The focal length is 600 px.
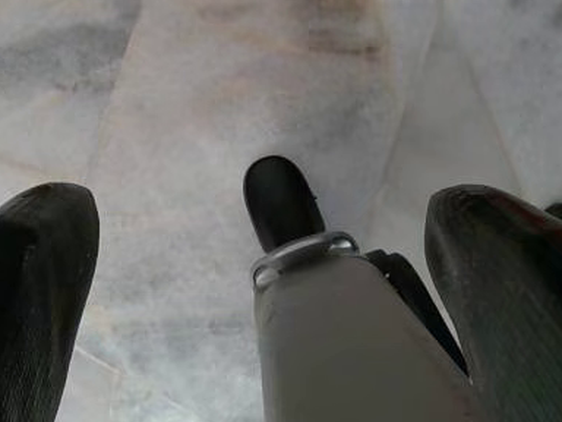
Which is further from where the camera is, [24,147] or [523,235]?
[24,147]

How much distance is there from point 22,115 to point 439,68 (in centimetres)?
47.0

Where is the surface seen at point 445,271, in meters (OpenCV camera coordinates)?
(0.026, 0.010, 0.100)

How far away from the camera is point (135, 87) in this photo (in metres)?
0.639

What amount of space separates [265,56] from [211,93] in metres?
0.073

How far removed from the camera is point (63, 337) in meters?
0.084

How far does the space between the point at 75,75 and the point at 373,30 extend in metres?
0.339

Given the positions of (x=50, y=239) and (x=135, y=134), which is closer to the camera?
(x=50, y=239)

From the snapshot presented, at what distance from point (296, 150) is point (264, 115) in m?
0.053

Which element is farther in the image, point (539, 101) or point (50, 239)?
point (539, 101)

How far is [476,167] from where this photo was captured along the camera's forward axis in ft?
2.188

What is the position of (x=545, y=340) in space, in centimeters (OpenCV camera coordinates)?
(3.0, 1.5, 7.2)

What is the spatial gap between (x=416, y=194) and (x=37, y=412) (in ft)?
2.021

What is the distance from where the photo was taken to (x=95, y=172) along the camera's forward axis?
63.7 centimetres

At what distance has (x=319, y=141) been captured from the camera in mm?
652

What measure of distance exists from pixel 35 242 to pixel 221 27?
61.2 centimetres

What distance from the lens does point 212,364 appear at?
649mm

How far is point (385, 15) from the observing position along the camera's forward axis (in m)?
0.655

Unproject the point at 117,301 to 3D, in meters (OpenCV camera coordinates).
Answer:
(-0.180, 0.098, 0.641)

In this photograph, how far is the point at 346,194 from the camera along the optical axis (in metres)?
0.655

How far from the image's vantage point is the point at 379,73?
2.151 ft
